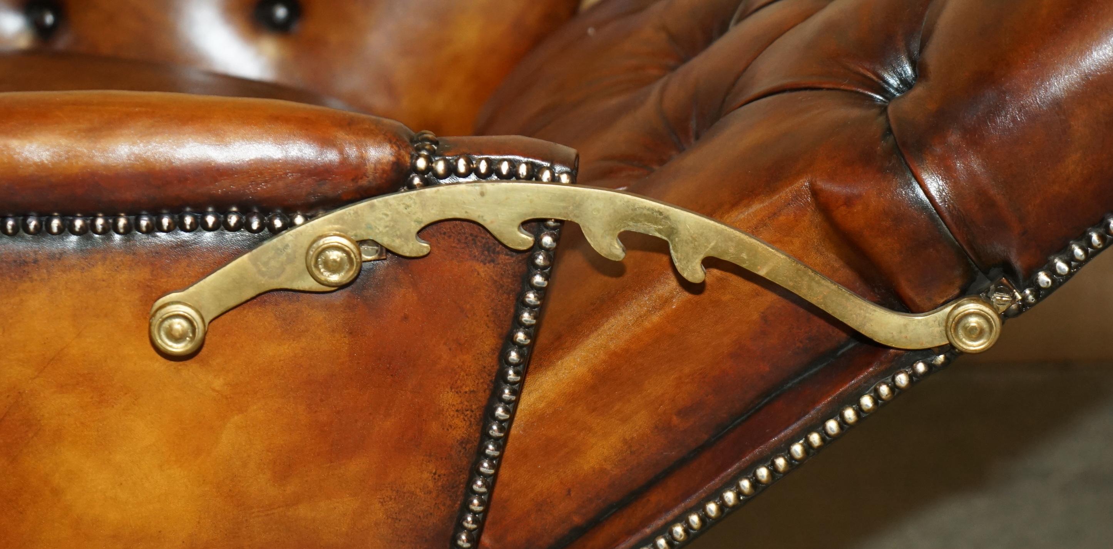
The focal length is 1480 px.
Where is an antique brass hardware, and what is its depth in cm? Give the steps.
Location: (504, 214)
Endpoints: (157, 301), (998, 294)
Size in the image = sqrt((998 - 157)^2 + (301 - 294)^2) = 841 px
True size ≈ 36.0 cm
Distance = focal length * true size / size in the image = 1480 * 36.0 / 841 = 63.4 cm
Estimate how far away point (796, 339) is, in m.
0.69
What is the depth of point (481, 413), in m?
0.69
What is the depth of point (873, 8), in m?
0.73
